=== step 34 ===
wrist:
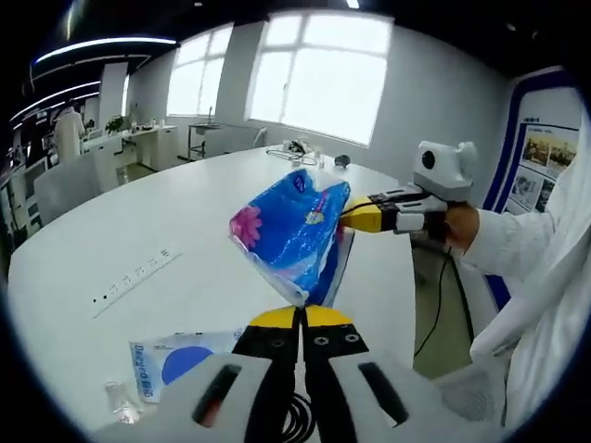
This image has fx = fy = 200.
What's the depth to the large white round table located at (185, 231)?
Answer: 19.0 in or so.
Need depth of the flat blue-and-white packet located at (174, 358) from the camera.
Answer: Around 7.9 in.
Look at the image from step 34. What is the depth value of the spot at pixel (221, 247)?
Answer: It's about 18.3 in away.
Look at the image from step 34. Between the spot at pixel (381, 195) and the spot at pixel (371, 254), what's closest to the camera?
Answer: The spot at pixel (381, 195) is closer.
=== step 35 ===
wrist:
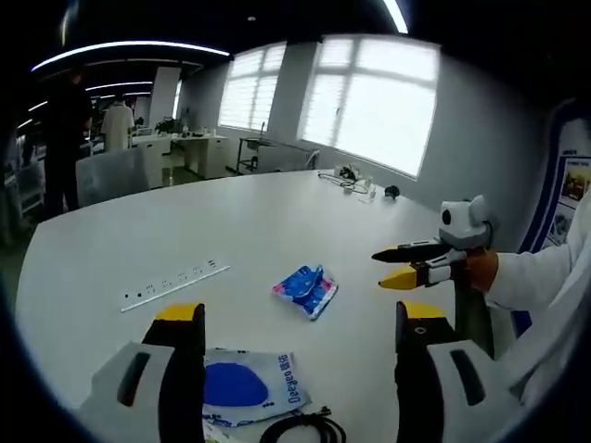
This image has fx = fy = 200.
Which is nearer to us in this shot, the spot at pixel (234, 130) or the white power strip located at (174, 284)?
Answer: The white power strip located at (174, 284) is in front.
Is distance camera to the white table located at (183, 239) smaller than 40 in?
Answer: Yes.
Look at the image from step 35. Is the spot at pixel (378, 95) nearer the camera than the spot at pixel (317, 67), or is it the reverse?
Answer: It's the spot at pixel (378, 95).
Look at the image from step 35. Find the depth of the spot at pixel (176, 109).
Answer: 192.1 in, roughly.
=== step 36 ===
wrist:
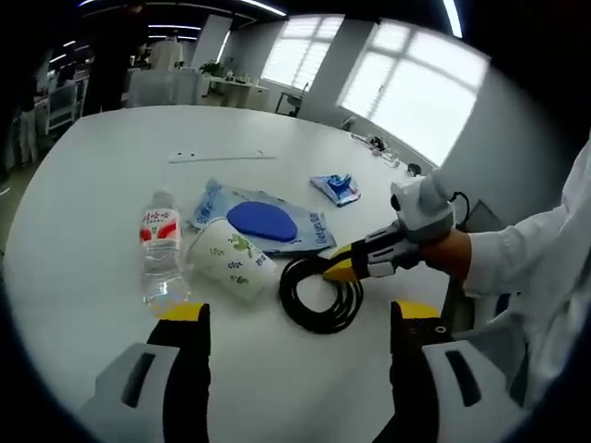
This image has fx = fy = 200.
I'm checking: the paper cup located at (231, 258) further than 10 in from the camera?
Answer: No.
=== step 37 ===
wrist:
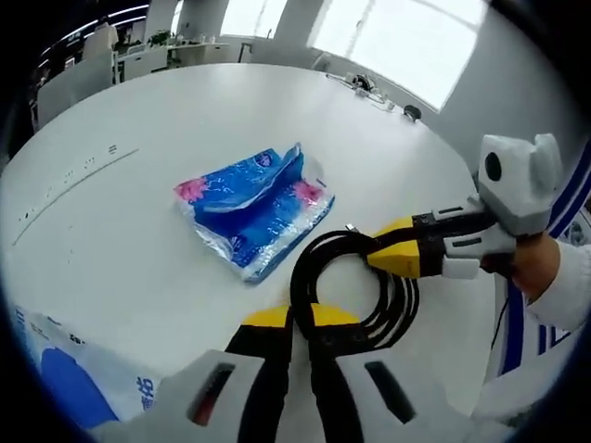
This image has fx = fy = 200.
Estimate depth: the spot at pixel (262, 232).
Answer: Estimated at 6.2 in.
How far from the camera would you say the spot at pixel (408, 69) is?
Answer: Roughly 48.3 in from the viewpoint.
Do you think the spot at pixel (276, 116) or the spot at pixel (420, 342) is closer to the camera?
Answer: The spot at pixel (420, 342), it seems.
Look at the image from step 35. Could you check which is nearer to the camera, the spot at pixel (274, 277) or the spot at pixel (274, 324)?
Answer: The spot at pixel (274, 324) is nearer the lens.
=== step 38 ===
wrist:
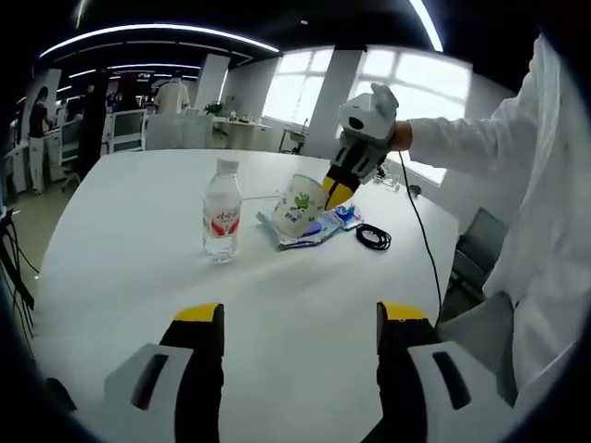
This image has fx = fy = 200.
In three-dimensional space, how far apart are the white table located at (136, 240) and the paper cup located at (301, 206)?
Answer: Around 12.5 in.
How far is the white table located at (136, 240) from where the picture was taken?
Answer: 11.1 in.
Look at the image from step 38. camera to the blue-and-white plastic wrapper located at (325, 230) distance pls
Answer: That's 19.5 in.
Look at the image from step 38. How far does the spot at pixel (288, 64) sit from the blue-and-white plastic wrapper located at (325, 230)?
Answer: I'd say 181.5 in.
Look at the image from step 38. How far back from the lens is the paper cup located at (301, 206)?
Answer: About 10.6 in.
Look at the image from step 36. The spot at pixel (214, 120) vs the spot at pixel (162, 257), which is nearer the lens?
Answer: The spot at pixel (162, 257) sits closer.
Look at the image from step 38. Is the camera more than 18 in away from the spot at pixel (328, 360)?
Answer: No.
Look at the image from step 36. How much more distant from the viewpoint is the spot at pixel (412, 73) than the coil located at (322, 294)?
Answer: Around 52.7 in deeper.
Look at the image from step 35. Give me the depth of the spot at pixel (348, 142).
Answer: Maybe 89.2 in.
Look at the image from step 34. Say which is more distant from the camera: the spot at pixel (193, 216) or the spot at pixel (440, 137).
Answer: The spot at pixel (440, 137) is deeper.
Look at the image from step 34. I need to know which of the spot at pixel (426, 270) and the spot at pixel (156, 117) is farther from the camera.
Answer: Looks like the spot at pixel (156, 117).
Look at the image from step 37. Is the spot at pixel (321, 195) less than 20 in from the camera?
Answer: Yes.
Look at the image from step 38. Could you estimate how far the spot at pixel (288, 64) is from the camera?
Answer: Looks like 133.3 in.
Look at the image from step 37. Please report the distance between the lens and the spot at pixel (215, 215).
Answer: Around 5.0 in.
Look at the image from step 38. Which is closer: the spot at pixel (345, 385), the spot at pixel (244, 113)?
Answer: The spot at pixel (345, 385) is closer.
